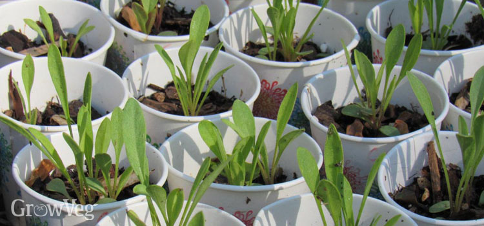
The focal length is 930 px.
Input: Depth-wise, the young plant shoot at pixel (x=375, y=80) or the spot at pixel (x=87, y=18): which comes first?
Output: young plant shoot at pixel (x=375, y=80)
Input: Which is further off, the spot at pixel (x=469, y=158) or the spot at pixel (x=343, y=121)?
Output: spot at pixel (x=343, y=121)
Input: What is the distance between the young plant shoot at pixel (x=375, y=80) and the white plastic cup at pixel (x=348, y=95), measured point to point? Measure in cm. Leave out the unit.
Output: 4.6
Input: Could you estimate how far the white plastic cup at pixel (x=348, y=95) is from the camera? Measure in cm. Leave out the unit.
Output: 53.9
Input: Along the viewing direction, how far away is the spot at pixel (x=347, y=86)? Measure in cm. Leave out the unit.
Output: 53.6
